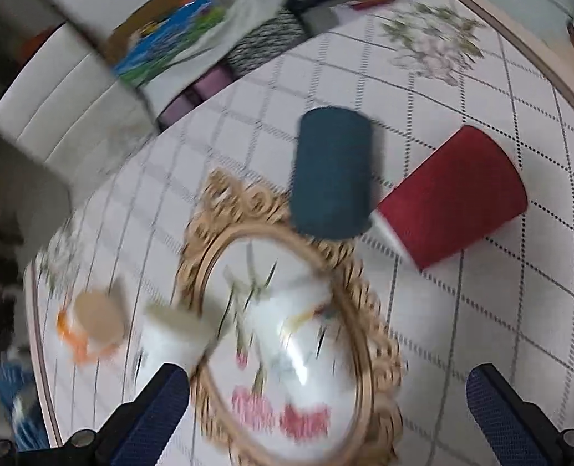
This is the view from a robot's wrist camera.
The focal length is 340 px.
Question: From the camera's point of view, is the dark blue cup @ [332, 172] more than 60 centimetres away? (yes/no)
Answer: No

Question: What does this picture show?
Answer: It shows a few cup-like objects on a pale, decorated surface, seen from above by a camera near a gripper.

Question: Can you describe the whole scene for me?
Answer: Several cup-like objects sit on a pale surface printed with flowers and a brown ornamental frame. One is dark blue, one is dark red, and the others are white or pale orange. Patches of light fall across the surface, and two dark gripper tips show at the lower edges.

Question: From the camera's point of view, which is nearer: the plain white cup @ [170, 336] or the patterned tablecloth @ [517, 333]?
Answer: patterned tablecloth

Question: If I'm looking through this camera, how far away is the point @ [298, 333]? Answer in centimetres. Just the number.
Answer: 24.6

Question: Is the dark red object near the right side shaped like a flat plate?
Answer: No, it's shaped like a cup or cylinder.

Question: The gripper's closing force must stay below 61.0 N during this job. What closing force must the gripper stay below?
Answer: The gripper's closing force must stay below 61.0 N.

